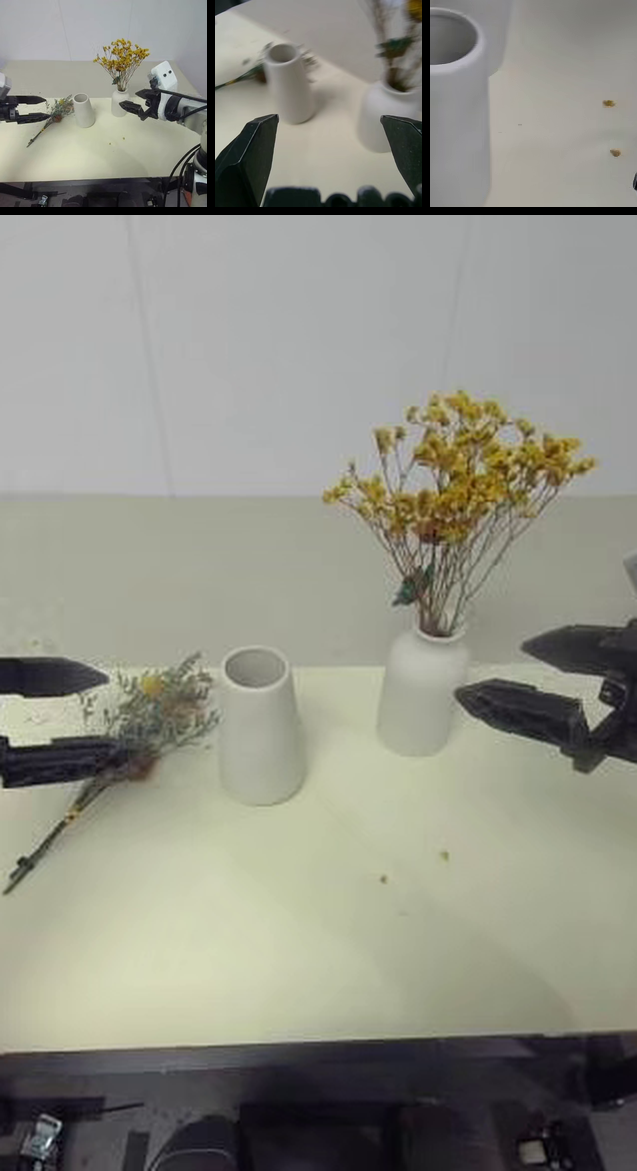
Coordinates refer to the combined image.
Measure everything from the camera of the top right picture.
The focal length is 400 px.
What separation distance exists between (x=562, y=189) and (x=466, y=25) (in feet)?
0.51

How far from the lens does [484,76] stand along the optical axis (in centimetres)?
21.6

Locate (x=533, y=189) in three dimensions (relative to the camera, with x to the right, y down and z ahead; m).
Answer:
(0.000, 0.067, 0.306)

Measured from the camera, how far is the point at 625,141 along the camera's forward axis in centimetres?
36.0

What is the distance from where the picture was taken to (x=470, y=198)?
25.6 centimetres

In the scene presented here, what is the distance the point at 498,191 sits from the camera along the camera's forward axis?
300 millimetres

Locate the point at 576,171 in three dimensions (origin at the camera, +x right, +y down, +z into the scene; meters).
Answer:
(0.035, 0.056, 0.327)

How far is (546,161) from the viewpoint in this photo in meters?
0.33

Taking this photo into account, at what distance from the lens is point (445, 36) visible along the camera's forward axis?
227mm

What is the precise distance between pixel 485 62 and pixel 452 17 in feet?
0.12

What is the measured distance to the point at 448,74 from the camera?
0.19 meters

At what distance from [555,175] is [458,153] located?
0.392 ft

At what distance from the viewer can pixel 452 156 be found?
8.68 inches

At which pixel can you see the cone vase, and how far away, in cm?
[434,116], 19.9 cm

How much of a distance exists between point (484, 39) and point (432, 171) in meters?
0.08
